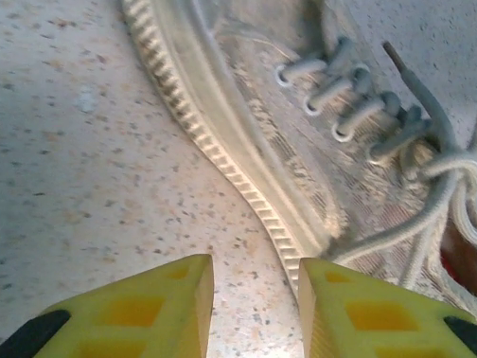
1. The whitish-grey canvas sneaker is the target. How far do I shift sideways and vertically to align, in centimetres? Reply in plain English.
To line the gripper up with the whitish-grey canvas sneaker, it should move 0.0 centimeters right and 3.9 centimeters up.
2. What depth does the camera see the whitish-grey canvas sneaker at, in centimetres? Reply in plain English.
In camera coordinates, the whitish-grey canvas sneaker has a depth of 13.2 centimeters.
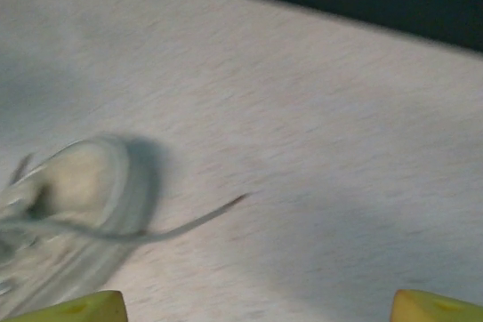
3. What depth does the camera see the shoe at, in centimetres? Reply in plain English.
In camera coordinates, the shoe has a depth of 26.5 centimeters.
